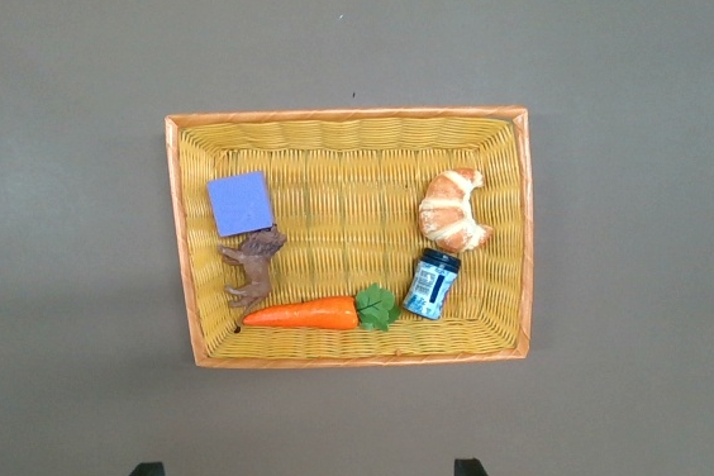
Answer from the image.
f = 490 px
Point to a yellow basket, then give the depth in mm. 348,114, 519mm
